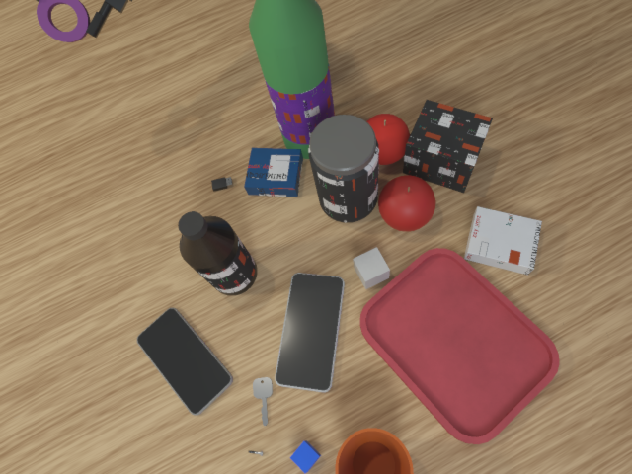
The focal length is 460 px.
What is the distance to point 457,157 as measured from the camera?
62.1 centimetres

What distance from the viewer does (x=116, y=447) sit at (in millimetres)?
601

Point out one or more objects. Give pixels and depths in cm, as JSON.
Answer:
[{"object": "jar", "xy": [345, 167], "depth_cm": 55.1}, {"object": "cube", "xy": [305, 456], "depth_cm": 54.9}, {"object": "box", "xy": [445, 145], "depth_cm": 63.0}]

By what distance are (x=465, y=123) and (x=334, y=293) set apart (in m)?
0.297

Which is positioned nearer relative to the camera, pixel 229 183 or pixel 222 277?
pixel 222 277

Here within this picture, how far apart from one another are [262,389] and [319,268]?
183 mm

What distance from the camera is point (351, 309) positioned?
0.637 metres

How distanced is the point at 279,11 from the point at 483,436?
1.765 ft

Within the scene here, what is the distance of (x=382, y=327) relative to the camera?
2.033ft

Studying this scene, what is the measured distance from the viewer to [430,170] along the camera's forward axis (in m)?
0.669

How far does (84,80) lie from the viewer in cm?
86.1

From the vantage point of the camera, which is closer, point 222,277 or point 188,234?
point 188,234

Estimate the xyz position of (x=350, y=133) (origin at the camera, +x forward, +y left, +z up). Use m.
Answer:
(0.569, -0.042, 0.127)

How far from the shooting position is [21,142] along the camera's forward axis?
0.820 m

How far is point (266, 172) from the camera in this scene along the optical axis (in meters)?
0.706

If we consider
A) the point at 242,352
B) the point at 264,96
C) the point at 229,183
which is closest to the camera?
the point at 242,352

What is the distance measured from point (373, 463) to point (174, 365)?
28.8 centimetres

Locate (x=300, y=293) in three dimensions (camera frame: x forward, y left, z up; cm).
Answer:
(64.5, 2.1, -7.9)
